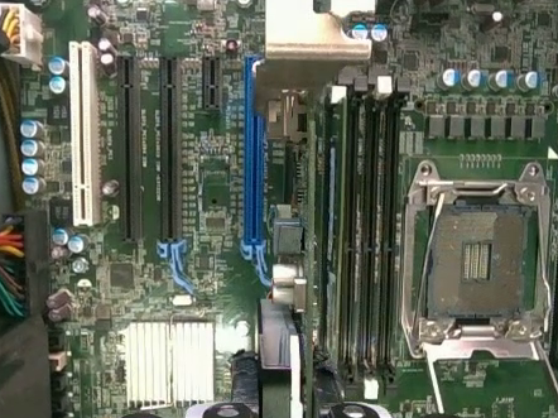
Suppose a hand passes sideways just in front of the lens, blocking the gpu later than the CPU socket. From which side, right or left, did it enter?
Answer:
right
If I want to set a napkin beside the CPU socket on the side away from the gpu, which side of the CPU socket is that in the image, left or right?
Answer:
right
Which of the gpu or the CPU socket sits with a smaller gap to the image's upper border?
Answer:
the CPU socket
